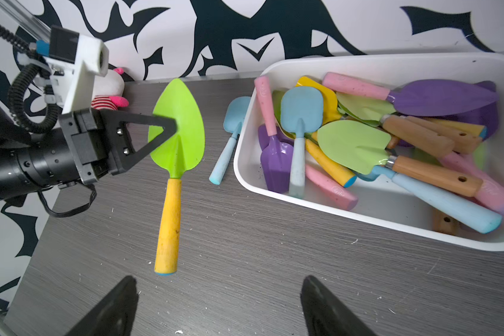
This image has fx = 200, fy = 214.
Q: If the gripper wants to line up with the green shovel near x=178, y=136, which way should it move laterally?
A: Left.
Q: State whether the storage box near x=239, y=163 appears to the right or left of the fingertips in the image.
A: Right.
